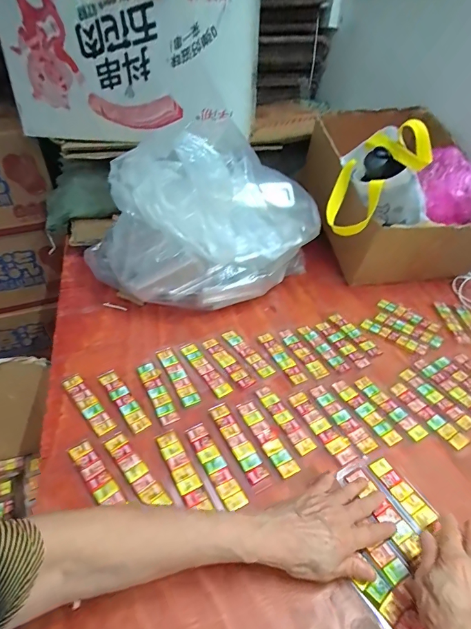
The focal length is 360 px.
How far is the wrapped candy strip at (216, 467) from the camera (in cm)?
45.5
